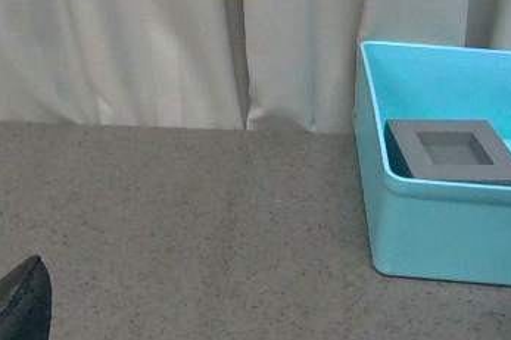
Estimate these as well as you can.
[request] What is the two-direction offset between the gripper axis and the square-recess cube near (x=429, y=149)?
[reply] Right by 0.156m, down by 0.171m.
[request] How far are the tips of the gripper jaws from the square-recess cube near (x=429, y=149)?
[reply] Approximately 0.424m.
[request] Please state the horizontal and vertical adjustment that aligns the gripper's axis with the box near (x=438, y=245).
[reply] Right by 0.145m, down by 0.208m.
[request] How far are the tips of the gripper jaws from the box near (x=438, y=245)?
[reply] Approximately 0.372m.
